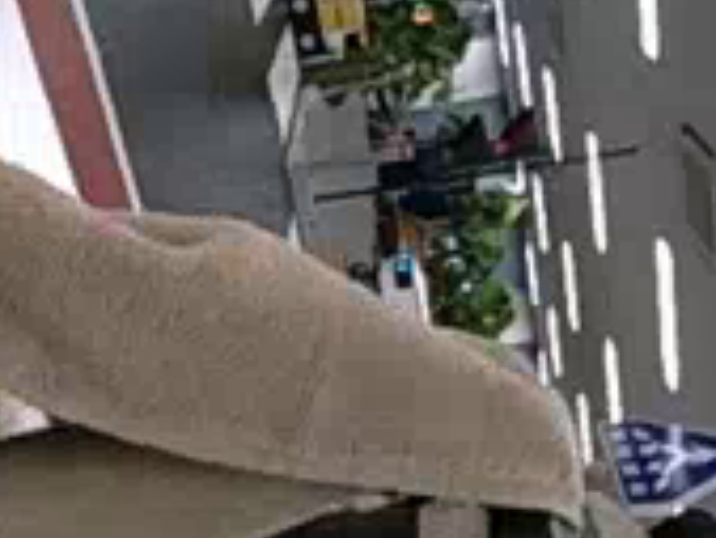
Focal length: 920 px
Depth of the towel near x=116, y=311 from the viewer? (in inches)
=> 10.8 inches.
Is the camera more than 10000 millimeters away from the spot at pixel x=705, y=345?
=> No.
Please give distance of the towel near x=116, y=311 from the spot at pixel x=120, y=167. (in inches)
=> I'd say 117.9 inches.
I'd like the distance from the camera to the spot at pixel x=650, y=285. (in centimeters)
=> About 770.0 centimeters.
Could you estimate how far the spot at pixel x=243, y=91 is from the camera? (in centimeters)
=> About 564.4 centimeters.
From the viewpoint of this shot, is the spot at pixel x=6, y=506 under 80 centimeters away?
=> Yes.
